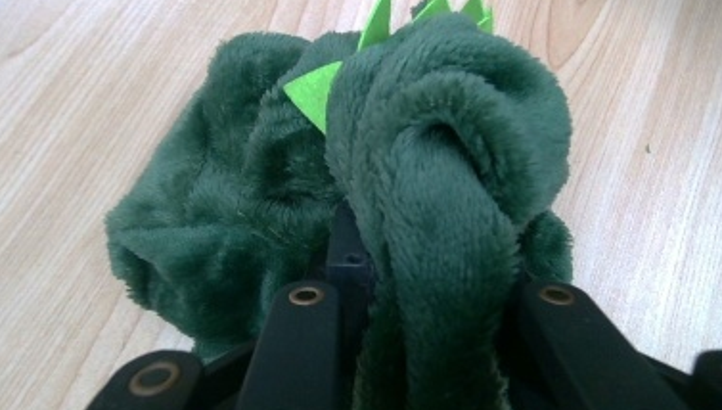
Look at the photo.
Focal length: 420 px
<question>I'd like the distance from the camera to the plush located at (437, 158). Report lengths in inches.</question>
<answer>around 2.7 inches</answer>
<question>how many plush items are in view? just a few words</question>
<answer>Just one</answer>
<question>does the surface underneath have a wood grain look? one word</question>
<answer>Yes</answer>
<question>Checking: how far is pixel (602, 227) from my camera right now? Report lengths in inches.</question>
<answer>around 6.8 inches</answer>
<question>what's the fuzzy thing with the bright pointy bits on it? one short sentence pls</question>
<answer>It's a dark green plush item with light green felt spikes.</answer>
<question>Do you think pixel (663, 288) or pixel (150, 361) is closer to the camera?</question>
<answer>pixel (150, 361)</answer>
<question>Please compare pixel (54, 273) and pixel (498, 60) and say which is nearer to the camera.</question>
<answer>pixel (498, 60)</answer>
